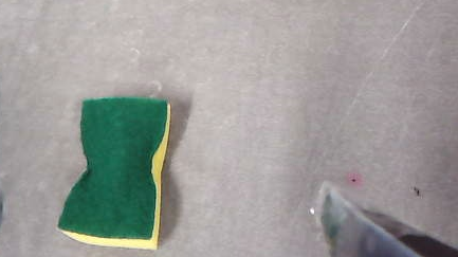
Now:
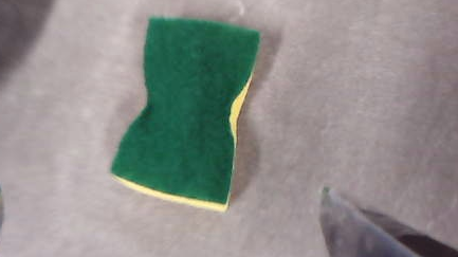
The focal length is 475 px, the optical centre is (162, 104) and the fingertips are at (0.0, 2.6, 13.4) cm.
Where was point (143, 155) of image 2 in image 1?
[82, 209]
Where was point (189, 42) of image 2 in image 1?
[113, 115]
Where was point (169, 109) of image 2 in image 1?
[102, 169]
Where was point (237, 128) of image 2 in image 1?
[161, 179]
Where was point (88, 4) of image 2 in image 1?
[39, 98]
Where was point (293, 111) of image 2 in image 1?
[205, 160]
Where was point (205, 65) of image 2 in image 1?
[127, 130]
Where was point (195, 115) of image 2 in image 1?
[121, 170]
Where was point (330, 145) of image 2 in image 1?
[236, 183]
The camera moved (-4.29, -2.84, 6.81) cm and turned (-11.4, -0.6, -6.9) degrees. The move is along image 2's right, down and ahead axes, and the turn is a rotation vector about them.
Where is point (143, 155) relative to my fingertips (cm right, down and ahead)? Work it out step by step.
Same point in image 1: (82, 209)
Lens distortion: small
Corrected for the turn = (82, 209) rotated by (11.4, 0.6, 6.9) degrees = (83, 103)
Disparity in x = 83 - 143 = -60 px
Pixels from centre = 83 - 162 = -79 px
Depth = (focal length * move right - pixels from centre * move ahead) / disparity = (475 * (-4.29) - (-79) * 6.81) / (-60) = (-2037.75 - (-537.99)) / (-60) = -1499.76 / (-60) = 25.0 cm
Right of the camera = (x - centre x) * depth / focal length = (143 - 162) * 25.0 / 475 = -1.0 cm
Down from the camera = (y - centre y) * depth / focal length = (155 - 104) * 25.0 / 475 = 2.7 cm
From the fingertips = (right, down, depth) - fingertips = (-1.0, 2.7, 25.0) - (0.0, 2.6, 13.4) = (-1.0, 0.1, 11.6) cm
Is that point where the fingertips would close? no
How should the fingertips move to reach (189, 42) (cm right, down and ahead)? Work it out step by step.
Same point in image 1: (113, 115)
Lens distortion: small
Corrected for the turn = (113, 115) rotated by (11.4, 0.6, 6.9) degrees = (122, 14)
Disparity in x = 122 - 189 = -67 px
Pixels from centre = 122 - 162 = -40 px
Depth = (focal length * move right - pixels from centre * move ahead) / disparity = (475 * (-4.29) - (-40) * 6.81) / (-67) = (-2037.75 - (-272.4)) / (-67) = -1765.35 / (-67) = 26.3 cm
Right of the camera = (x - centre x) * depth / focal length = (189 - 162) * 26.3 / 475 = 1.5 cm
Down from the camera = (y - centre y) * depth / focal length = (42 - 104) * 26.3 / 475 = -3.4 cm
From the fingertips = (right, down, depth) - fingertips = (1.5, -3.4, 26.3) - (0.0, 2.6, 13.4) = (1.5, -6.0, 12.9) cm
Is that point where the fingertips would close? no
